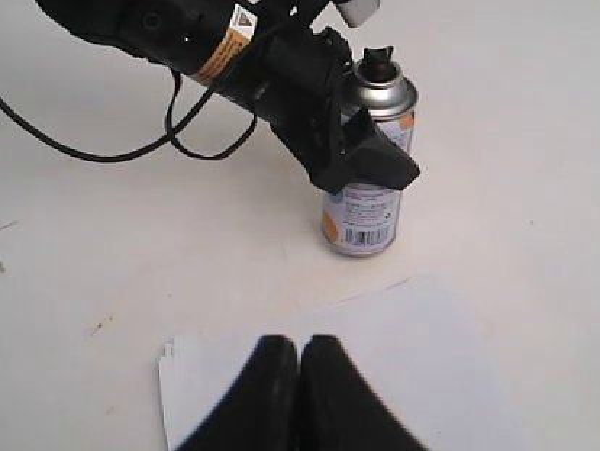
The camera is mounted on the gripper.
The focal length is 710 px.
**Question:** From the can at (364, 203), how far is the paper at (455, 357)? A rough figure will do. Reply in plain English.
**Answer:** I'd say 12 centimeters.

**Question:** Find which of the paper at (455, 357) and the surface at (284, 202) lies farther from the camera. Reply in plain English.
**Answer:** It would be the surface at (284, 202).

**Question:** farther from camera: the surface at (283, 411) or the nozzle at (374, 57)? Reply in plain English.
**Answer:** The more distant is the nozzle at (374, 57).

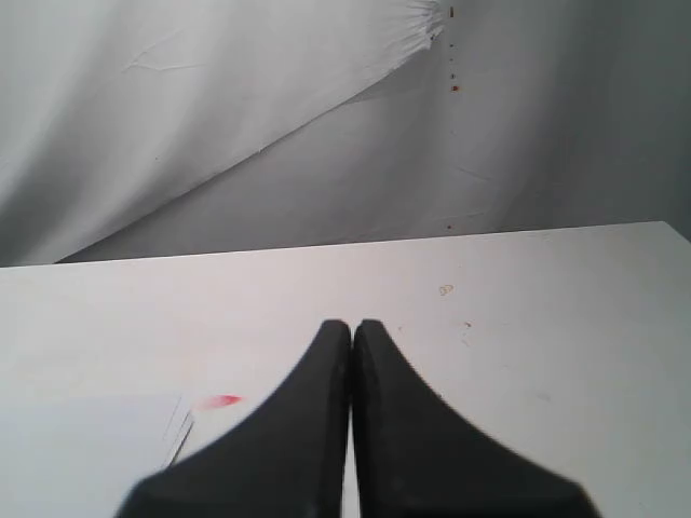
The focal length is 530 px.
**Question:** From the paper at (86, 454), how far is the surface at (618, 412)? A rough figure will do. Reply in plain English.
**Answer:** I'd say 38 centimeters.

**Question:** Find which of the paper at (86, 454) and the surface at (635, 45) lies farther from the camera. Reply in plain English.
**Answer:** It would be the surface at (635, 45).

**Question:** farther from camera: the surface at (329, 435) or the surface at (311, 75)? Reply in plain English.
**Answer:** The more distant is the surface at (311, 75).

